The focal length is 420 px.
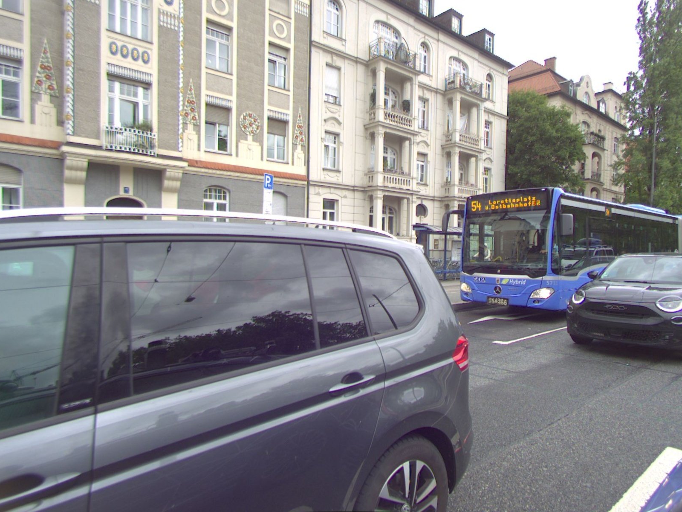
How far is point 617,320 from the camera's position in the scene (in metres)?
5.93

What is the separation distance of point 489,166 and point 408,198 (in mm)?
11599

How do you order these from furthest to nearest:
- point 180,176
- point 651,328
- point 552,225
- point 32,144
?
point 180,176 > point 32,144 > point 552,225 > point 651,328

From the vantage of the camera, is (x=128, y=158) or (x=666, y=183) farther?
(x=666, y=183)

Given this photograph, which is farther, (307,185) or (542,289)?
(307,185)

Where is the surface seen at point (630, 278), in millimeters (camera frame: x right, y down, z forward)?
(4720, 346, 6751)

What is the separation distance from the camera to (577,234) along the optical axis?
946 centimetres

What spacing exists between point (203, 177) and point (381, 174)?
10409 mm

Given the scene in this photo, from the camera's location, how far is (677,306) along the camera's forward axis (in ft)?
18.4

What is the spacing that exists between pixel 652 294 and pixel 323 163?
20.1m

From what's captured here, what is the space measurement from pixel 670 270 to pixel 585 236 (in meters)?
2.01

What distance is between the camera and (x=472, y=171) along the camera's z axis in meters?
33.2

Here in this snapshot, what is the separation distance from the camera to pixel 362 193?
1030 inches

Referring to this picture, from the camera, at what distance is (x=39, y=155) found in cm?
1616

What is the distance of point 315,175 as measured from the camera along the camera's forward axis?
78.7 feet

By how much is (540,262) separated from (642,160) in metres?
34.6

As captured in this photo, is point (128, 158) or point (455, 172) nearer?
point (128, 158)

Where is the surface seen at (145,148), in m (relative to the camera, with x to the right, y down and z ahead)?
(-7.92, -4.19, 17.35)

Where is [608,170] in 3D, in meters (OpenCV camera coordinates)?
(32.71, -10.06, 50.56)

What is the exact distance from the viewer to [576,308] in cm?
659

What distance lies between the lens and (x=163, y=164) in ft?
59.5

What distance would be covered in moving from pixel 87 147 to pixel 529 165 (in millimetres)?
31939

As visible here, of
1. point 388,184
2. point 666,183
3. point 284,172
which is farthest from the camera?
point 666,183
